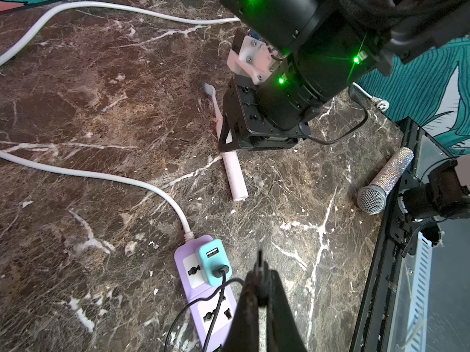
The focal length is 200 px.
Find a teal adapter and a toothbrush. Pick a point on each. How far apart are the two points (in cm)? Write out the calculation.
Teal adapter: at (212, 255), depth ≈ 21.5 cm
Toothbrush: at (238, 186), depth ≈ 31.9 cm
Gap in the image plane ≈ 6.1 cm
Depth gap = 31.9 - 21.5 = 10.4 cm
Total distance = √(gap in the image plane² + depth gap²) = √(6.1² + 10.4²) = 12.1 cm
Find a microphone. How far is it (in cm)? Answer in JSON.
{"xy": [371, 196], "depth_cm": 38.3}
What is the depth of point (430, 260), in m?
0.427
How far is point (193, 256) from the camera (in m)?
0.245
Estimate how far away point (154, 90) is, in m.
0.350
